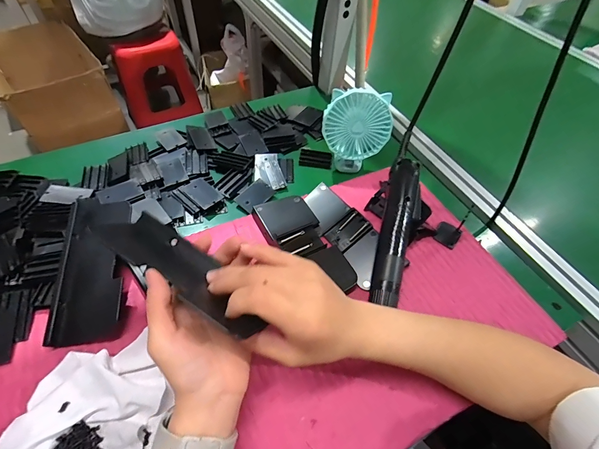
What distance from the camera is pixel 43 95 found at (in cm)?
117.3

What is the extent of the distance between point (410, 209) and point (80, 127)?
4.638 ft

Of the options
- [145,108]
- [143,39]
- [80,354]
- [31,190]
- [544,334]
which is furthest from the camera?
[145,108]

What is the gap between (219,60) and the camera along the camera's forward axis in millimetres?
1917

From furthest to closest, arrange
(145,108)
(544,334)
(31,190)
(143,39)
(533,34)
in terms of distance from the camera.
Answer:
(145,108) → (143,39) → (533,34) → (31,190) → (544,334)

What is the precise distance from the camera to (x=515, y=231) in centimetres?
47.1

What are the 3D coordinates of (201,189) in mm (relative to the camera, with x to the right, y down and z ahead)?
(-145, -52, 473)

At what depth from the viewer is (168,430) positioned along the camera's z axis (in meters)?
0.240

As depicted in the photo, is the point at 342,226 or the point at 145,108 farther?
the point at 145,108

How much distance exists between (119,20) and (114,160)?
1161mm

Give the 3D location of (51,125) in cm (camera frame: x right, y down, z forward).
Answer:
(-95.8, -38.4, 123.5)

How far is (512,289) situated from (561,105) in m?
0.621

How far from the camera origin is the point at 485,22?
3.455ft

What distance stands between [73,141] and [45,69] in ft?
1.793

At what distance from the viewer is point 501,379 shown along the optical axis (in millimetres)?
290

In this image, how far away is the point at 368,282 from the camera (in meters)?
0.399

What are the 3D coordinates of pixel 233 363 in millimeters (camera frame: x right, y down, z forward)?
(-54, 114, 262)

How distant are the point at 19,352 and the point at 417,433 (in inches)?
16.39

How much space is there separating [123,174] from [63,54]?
156.9 centimetres

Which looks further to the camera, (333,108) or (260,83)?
(260,83)

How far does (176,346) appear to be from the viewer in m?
0.239

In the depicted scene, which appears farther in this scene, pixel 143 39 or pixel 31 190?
pixel 143 39

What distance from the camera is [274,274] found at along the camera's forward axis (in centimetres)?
25.1
